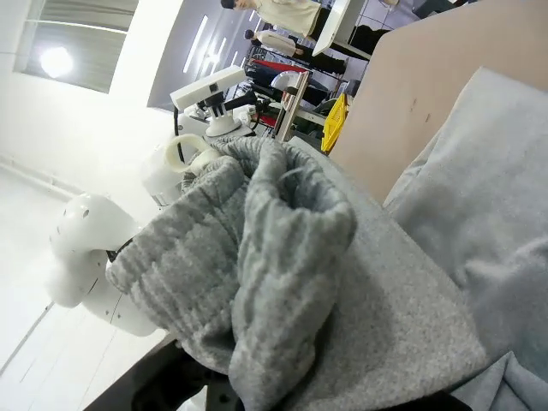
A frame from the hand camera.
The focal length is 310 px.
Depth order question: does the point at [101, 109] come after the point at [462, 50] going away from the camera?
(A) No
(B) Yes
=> (B) Yes
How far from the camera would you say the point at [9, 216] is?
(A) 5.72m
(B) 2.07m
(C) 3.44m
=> (C) 3.44m
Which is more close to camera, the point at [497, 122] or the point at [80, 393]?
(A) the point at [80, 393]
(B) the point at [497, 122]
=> (B) the point at [497, 122]
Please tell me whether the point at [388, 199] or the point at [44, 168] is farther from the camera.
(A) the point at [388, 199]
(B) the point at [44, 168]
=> (B) the point at [44, 168]
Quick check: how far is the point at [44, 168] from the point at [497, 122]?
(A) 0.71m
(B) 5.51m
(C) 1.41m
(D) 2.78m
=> (B) 5.51m
